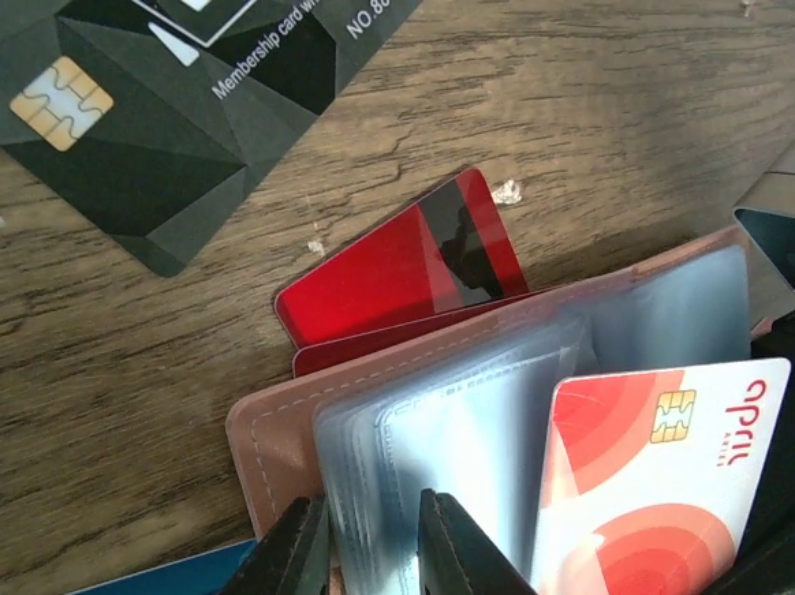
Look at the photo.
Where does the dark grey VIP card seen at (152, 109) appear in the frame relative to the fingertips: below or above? Above
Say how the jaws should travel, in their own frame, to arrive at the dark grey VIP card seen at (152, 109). 3.4 centimeters left / 6.8 centimeters up / 1.6 centimeters forward
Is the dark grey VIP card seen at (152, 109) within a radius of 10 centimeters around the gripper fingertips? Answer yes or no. Yes
